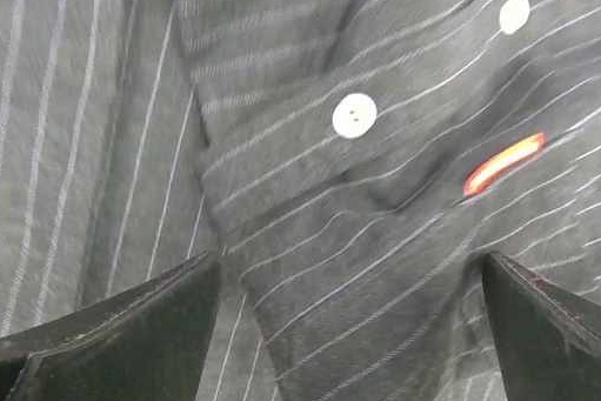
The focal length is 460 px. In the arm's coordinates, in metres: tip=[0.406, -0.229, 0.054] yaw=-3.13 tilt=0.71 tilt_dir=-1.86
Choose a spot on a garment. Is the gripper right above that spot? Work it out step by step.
Garment: at (178, 57)
Going straight down, the gripper lands at: (351, 262)
Error right in the image: about -0.050 m
Error up in the image: about 0.066 m
Image right, in the arm's axes = (cos(yaw), sin(yaw)) = (cos(-3.13), sin(-3.13)) = (-1.000, -0.012)
Image up, in the arm's axes = (-sin(yaw), cos(yaw)) = (0.012, -1.000)
Move = error right * image right + error up * image up = -0.050 * (-1.000, -0.012) + 0.066 * (0.012, -1.000) = (0.051, -0.065) m
New position = tip + move = (0.406, -0.229) + (0.051, -0.065) = (0.457, -0.294) m
Length of the move = sqrt(0.051^2 + (-0.065)^2) = 0.083 m
Lined up (within 0.02 m)? 0.083 >= 0.02, so no
